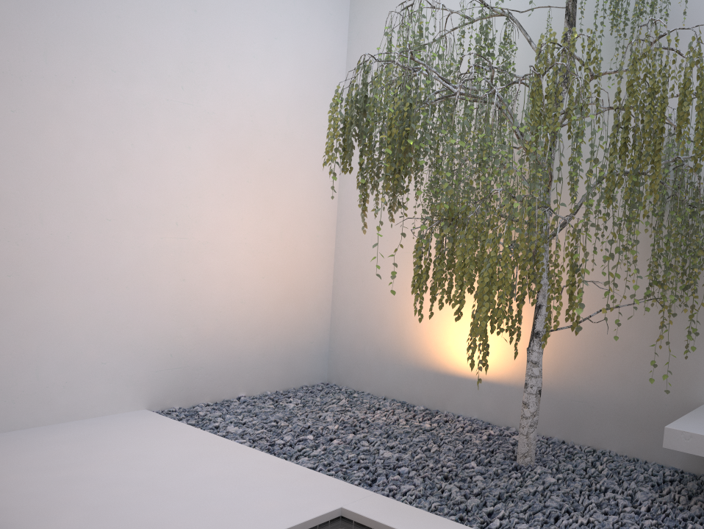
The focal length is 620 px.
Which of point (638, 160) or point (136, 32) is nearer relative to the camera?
point (638, 160)

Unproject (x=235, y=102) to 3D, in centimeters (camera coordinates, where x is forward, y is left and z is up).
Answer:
(478, 79, 112)

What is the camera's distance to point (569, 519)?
2607 mm

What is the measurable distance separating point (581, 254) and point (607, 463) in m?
1.30

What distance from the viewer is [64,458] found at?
353 cm

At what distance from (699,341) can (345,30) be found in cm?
380

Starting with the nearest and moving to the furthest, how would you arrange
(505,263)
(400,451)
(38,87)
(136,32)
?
(505,263), (400,451), (38,87), (136,32)

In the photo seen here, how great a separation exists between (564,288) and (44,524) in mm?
2836

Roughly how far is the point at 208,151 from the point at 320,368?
193 cm

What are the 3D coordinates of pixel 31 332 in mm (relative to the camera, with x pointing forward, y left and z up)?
(4053, 1724, -400)

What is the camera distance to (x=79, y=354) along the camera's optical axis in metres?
4.22

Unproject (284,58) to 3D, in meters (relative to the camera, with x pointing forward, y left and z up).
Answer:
(5.02, 0.49, 1.52)

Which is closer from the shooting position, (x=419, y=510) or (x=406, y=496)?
(x=419, y=510)

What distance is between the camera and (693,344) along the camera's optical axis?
3162mm

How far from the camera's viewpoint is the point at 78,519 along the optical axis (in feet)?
9.08

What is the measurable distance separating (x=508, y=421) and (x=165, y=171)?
9.20 feet

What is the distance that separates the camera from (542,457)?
348 cm

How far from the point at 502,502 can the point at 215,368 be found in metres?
2.61

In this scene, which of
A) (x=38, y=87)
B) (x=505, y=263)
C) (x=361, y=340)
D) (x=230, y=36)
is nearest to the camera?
(x=505, y=263)

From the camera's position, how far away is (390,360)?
4.93 metres

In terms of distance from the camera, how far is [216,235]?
15.6ft

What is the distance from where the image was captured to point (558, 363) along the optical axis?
3812 mm
